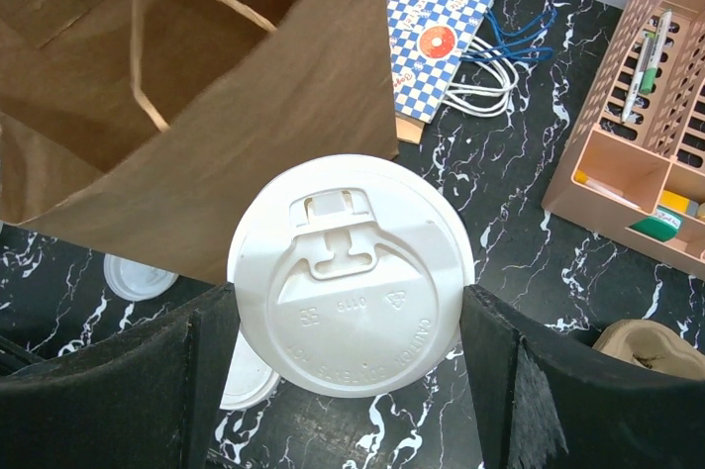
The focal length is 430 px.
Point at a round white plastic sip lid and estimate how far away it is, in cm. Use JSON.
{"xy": [351, 271], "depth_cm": 13.9}
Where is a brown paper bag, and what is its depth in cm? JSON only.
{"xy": [269, 99], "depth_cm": 25.1}
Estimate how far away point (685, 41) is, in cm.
54.0
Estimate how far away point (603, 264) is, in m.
0.488
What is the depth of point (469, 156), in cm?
52.3
